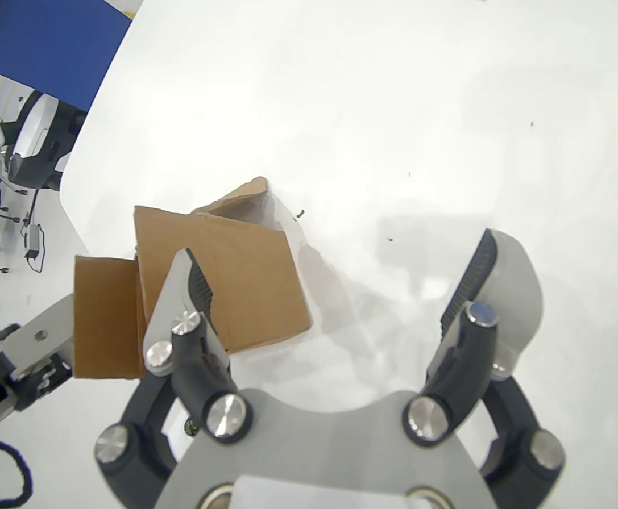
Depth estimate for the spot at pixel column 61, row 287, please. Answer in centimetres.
172.1 cm, roughly.
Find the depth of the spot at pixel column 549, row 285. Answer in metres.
Roughly 0.139 m.
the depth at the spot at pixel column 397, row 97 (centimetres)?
Close to 18.7 cm.
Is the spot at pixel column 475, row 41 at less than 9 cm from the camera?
Nope
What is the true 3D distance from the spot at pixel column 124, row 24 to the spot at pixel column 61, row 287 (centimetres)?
Estimated: 156.5 cm.
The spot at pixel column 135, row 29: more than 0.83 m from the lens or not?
Nope
